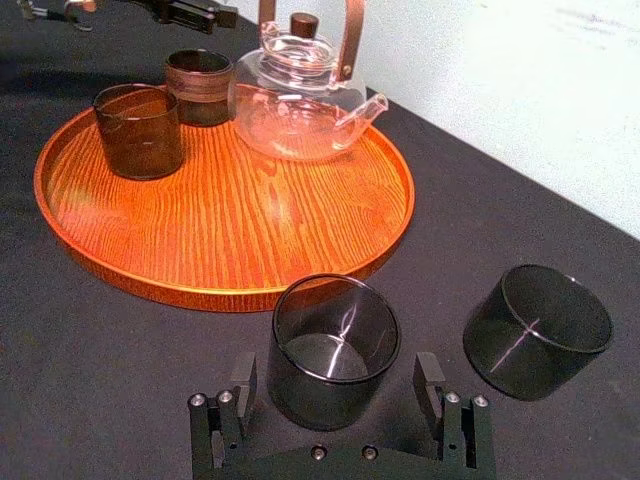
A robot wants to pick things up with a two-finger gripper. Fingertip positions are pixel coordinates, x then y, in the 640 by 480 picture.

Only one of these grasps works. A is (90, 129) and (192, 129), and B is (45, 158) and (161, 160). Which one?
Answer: A

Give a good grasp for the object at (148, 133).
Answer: [[85, 137], [192, 130]]

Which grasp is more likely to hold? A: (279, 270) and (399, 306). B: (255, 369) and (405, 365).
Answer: B

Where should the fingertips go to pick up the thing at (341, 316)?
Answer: [[254, 322], [407, 372]]

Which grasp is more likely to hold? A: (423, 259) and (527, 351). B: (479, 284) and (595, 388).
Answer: B

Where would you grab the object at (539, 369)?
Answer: [[475, 286], [598, 382]]

